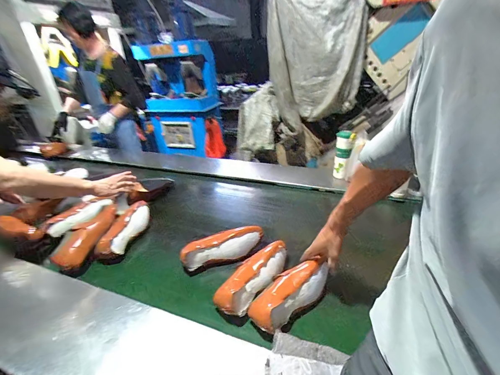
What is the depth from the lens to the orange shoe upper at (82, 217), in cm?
98.3
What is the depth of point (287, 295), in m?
0.594
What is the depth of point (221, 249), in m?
0.762
